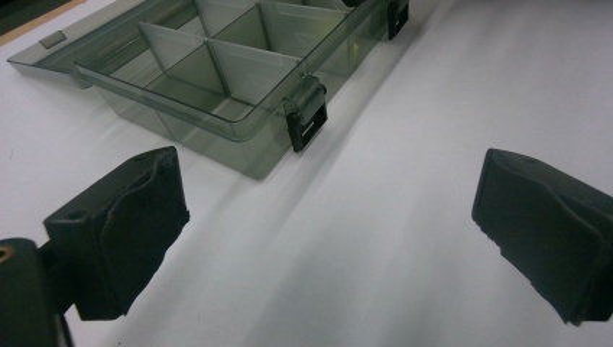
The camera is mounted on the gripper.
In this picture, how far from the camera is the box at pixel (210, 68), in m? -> 0.183 m.
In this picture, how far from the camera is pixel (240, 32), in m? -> 0.192 m.
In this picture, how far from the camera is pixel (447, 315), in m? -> 0.110 m.
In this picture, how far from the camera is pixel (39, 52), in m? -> 0.276 m.
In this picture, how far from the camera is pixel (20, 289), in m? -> 0.051 m.
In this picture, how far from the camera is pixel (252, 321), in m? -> 0.117 m.
